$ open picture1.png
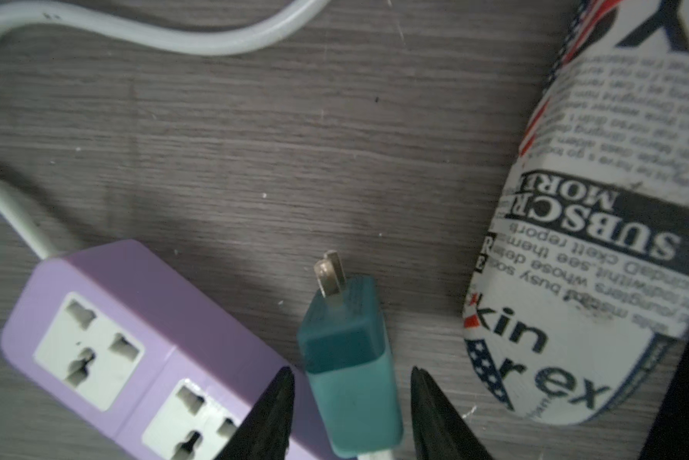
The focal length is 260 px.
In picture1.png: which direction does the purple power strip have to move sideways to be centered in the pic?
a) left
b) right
b) right
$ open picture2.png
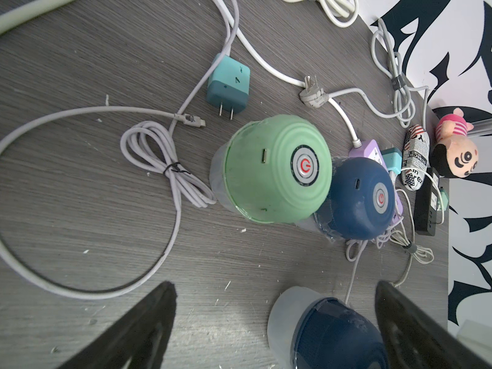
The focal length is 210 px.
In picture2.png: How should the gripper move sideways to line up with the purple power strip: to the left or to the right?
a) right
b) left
a) right
